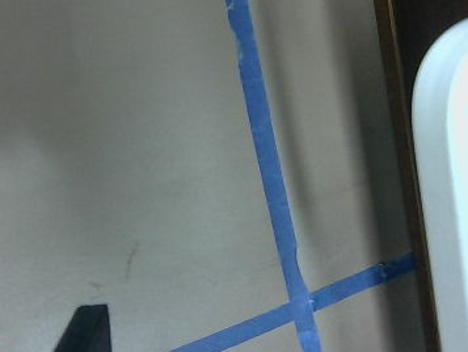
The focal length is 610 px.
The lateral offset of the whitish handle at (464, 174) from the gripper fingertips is 3.8 cm right.
